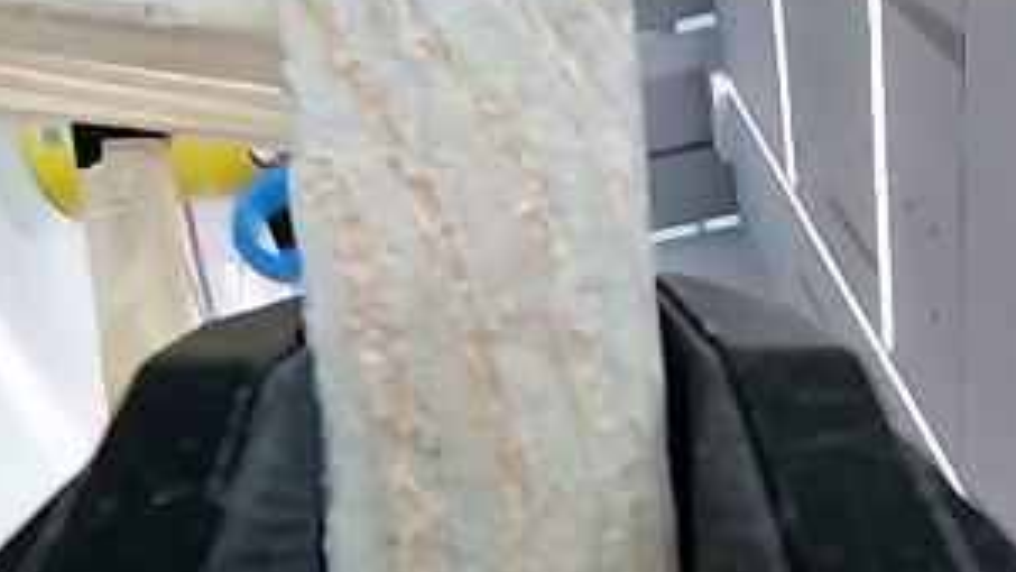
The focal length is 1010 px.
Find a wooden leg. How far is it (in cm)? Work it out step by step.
Position in the image: (469, 102)
Edges: (298, 215), (644, 189)
Span in the image = √((644 − 298)² + (215 − 189)²) = 347 px
Real span ≈ 2.5 cm
Depth = focal length × real span / span in the image = 1010 × 2.5 / 347 = 7.3 cm
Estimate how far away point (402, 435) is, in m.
0.074
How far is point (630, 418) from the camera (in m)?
0.073
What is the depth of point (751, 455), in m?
0.063
